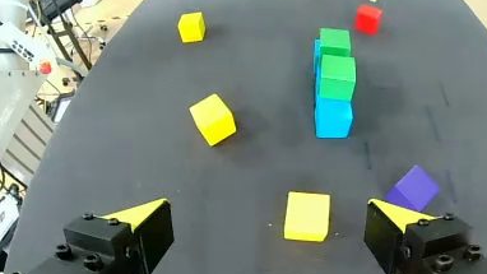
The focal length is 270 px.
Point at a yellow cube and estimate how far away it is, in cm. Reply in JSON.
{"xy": [212, 115], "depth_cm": 23.7}
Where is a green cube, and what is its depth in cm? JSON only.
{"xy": [337, 86], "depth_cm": 22.7}
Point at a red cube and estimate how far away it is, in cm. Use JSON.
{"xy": [367, 19], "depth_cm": 34.7}
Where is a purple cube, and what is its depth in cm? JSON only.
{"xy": [416, 189], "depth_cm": 18.4}
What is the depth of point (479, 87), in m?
0.290
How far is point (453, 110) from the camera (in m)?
0.269
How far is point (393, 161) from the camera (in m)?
0.235
